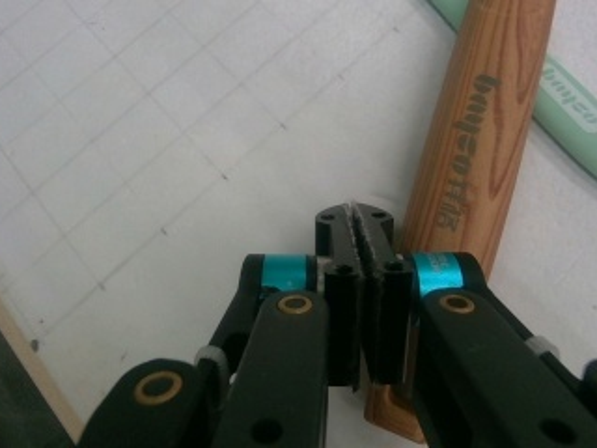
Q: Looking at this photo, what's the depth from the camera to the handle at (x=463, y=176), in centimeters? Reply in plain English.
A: Seen from the camera, the handle at (x=463, y=176) lies at a depth of 10.3 centimeters.
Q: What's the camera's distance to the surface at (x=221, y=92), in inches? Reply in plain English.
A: The depth of the surface at (x=221, y=92) is 5.1 inches.
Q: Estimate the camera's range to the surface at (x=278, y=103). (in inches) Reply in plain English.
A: Looking through the camera, the surface at (x=278, y=103) is about 5.0 inches away.
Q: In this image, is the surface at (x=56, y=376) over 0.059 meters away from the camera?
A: yes
